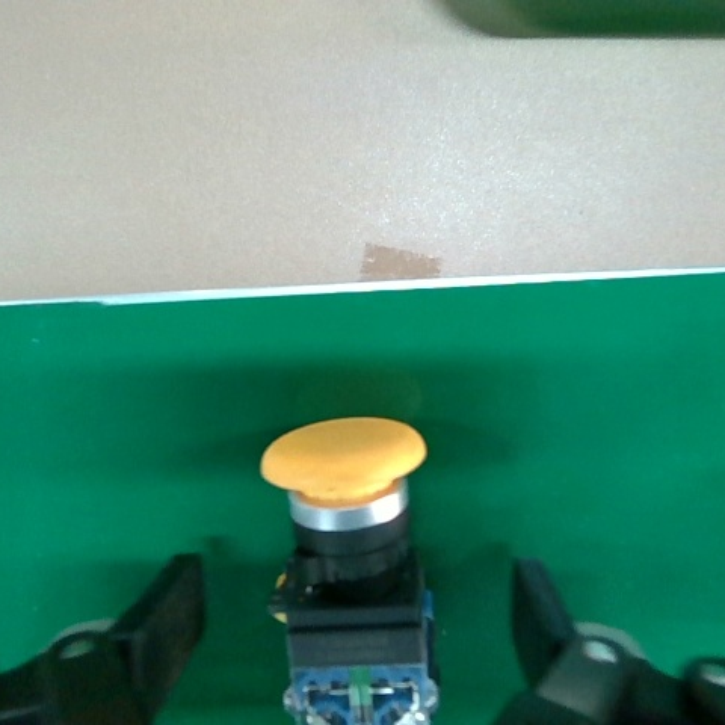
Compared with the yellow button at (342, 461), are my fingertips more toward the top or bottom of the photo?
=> bottom
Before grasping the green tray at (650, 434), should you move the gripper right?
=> yes
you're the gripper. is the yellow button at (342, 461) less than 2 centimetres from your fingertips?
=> no
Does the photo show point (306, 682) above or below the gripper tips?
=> below
